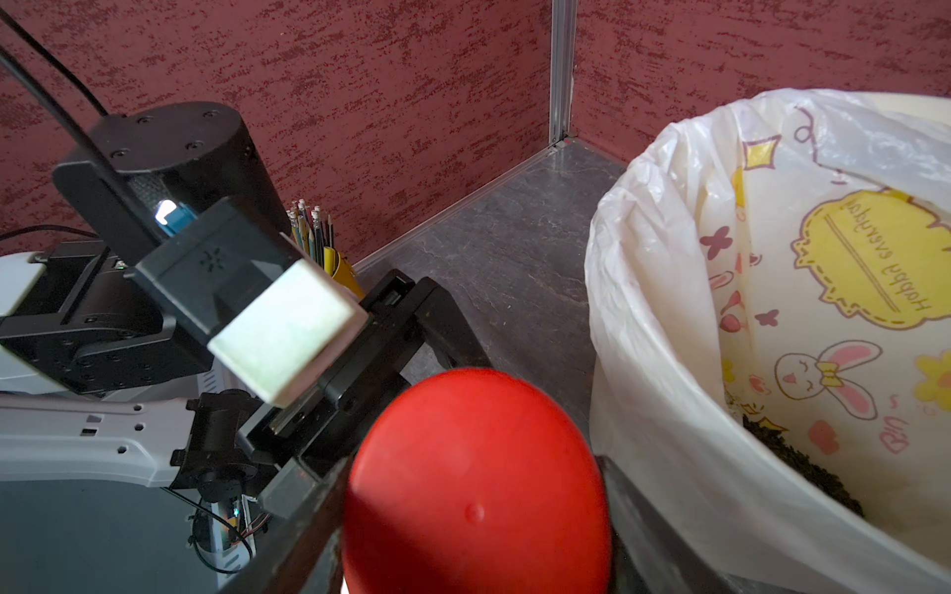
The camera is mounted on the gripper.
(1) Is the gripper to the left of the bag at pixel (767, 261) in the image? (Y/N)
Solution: Y
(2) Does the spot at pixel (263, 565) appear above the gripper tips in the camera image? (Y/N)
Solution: N.
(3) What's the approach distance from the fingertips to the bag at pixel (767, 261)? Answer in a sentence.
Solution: For the fingertips to be even with the bag at pixel (767, 261), the arm must advance 6.7 inches.
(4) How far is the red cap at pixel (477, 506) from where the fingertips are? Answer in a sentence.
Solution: The red cap at pixel (477, 506) is located 0.9 inches from the end effector's fingertips.
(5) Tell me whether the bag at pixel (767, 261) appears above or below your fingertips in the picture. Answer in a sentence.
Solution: In the picture, the bag at pixel (767, 261) is above the fingertips.
